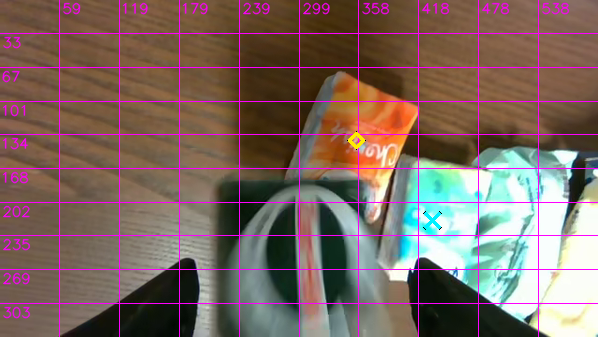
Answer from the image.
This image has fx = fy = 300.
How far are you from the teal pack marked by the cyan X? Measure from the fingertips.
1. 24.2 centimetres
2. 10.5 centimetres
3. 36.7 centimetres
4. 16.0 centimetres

2.

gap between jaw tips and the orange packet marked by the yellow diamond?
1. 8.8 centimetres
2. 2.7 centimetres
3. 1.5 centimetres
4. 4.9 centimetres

1.

